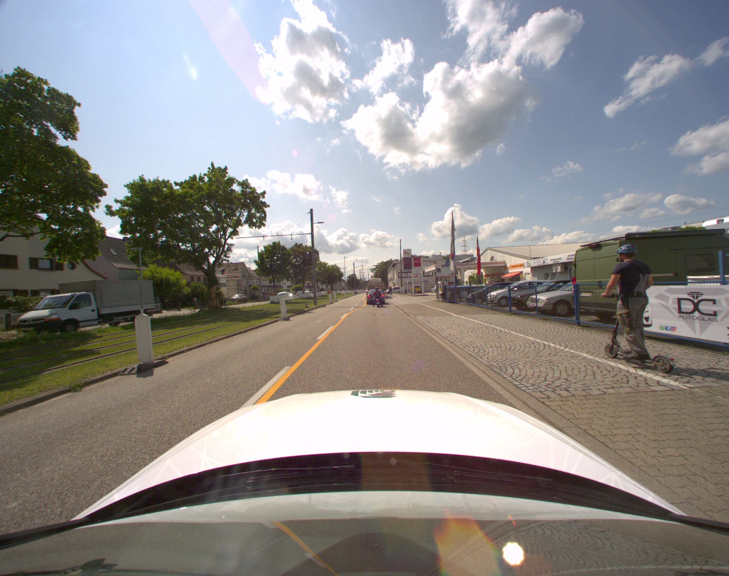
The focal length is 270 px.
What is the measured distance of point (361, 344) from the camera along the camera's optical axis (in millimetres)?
7382

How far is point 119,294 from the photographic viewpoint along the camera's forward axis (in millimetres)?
16304

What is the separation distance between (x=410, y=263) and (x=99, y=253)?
3583 cm

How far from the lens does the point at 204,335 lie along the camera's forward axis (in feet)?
34.4

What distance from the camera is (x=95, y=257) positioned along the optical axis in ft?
48.3

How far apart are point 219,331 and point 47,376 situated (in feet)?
20.0

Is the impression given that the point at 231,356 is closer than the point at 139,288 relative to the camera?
Yes

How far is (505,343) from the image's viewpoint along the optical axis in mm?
6556

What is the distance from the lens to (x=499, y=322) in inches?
386

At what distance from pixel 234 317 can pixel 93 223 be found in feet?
28.8

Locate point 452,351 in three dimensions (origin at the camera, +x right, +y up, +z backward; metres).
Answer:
(1.96, -1.51, -6.43)

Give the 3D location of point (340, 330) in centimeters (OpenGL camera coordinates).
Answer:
(-108, -159, -1002)

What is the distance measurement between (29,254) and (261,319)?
78.2 feet

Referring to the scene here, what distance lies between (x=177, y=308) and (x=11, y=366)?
33786 millimetres

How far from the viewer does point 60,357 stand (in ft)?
25.9

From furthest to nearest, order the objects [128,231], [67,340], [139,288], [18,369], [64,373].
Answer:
[128,231], [139,288], [67,340], [18,369], [64,373]

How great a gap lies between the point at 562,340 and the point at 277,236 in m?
27.4

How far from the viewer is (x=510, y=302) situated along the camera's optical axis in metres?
14.4

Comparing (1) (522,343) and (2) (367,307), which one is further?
(2) (367,307)

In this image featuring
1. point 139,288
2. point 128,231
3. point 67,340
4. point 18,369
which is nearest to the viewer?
point 18,369

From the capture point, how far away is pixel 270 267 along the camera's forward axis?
41.1 metres

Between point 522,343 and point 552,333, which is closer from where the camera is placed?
point 522,343

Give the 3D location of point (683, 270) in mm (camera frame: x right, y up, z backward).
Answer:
(8757, 444, -7606)
